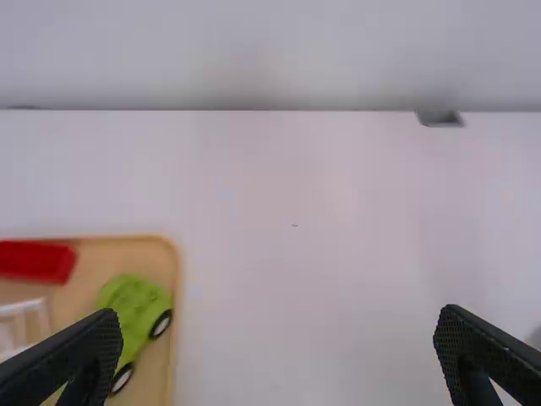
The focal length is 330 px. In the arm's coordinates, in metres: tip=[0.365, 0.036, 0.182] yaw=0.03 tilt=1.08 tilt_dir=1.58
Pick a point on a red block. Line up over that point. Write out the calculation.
Red block: at (34, 261)
Spot straight below the gripper: (266, 402)
Error right in the picture ≈ -0.213 m
Error up in the picture ≈ 0.104 m
Picture right, in the arm's axes = (cos(yaw), sin(yaw)) = (cos(0.03), sin(0.03)) = (1.000, 0.030)
Picture up, in the arm's axes = (-sin(yaw), cos(yaw)) = (-0.030, 1.000)
Move = error right · picture right + error up · picture up = -0.213 · (1.000, 0.030) + 0.104 · (-0.030, 1.000) = (-0.216, 0.098) m
Target = tip + move = (0.365, 0.036) + (-0.216, 0.098) = (0.149, 0.134) m
Length of the move = √((-0.216)² + 0.098²) = 0.237 m
Lined up before the move (within 0.02 m)? 0.237 ≥ 0.02, so no
